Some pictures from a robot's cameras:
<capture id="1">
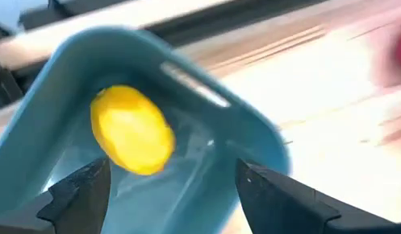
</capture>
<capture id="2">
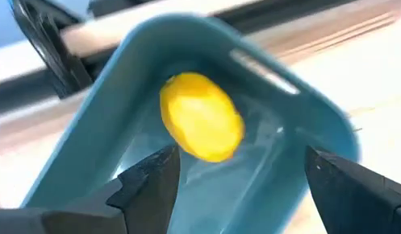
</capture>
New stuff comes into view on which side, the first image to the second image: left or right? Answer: Left.
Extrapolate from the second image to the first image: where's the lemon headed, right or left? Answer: Left.
